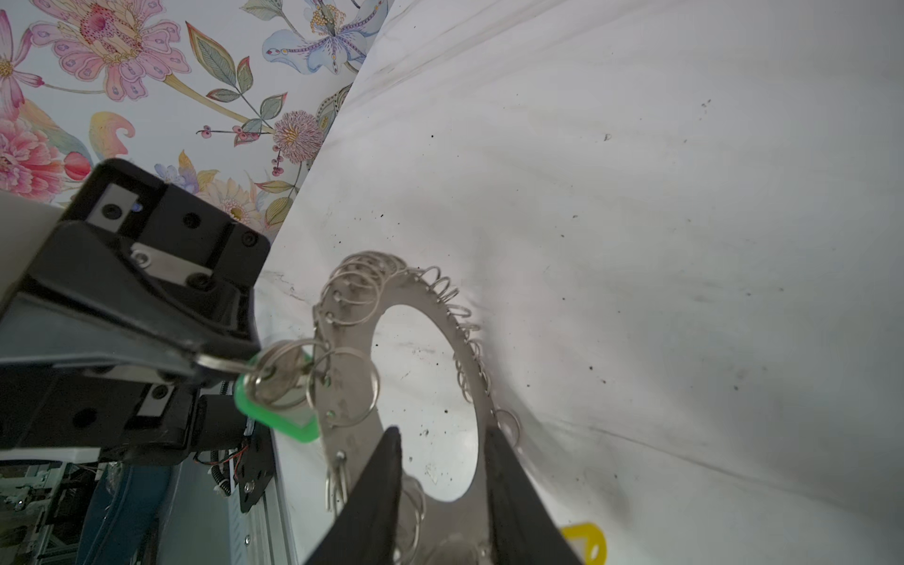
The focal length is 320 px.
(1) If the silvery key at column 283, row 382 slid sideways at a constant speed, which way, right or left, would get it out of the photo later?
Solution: right
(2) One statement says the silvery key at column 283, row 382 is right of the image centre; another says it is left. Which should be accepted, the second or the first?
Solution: the second
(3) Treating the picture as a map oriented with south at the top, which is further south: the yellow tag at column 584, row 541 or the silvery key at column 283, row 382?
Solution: the silvery key
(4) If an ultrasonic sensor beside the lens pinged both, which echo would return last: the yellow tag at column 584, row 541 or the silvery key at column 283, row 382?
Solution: the yellow tag
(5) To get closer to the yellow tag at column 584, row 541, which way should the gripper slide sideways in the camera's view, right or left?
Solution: right
